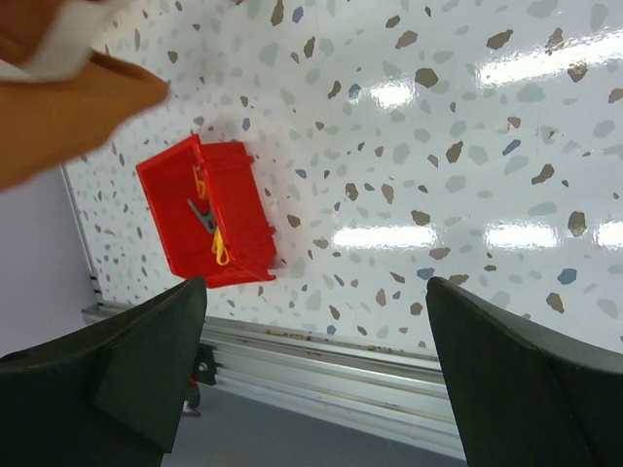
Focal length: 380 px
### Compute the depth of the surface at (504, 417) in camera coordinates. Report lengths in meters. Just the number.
0.087

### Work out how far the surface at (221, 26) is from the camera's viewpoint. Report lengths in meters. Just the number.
0.438

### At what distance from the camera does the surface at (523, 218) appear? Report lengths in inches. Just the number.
12.8

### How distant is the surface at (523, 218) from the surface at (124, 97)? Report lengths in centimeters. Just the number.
36.3

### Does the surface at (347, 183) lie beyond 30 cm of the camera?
yes

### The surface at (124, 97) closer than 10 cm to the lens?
no

